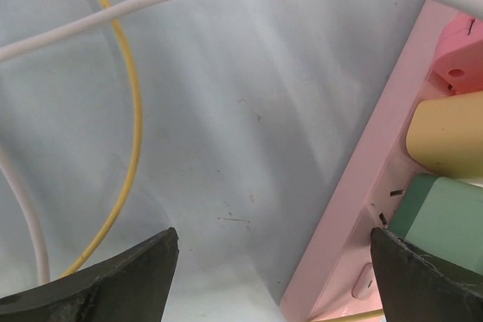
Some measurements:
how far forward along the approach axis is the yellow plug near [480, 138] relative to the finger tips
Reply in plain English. 7 mm in the pointing direction.
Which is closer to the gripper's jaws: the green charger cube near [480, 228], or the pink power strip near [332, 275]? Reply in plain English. The pink power strip, it's closer.
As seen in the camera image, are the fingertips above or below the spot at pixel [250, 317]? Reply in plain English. The fingertips appear above the spot at pixel [250, 317] in the camera image.
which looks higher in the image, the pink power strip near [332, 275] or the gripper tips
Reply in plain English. The gripper tips are higher in the image.
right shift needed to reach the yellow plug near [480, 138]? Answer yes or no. Yes
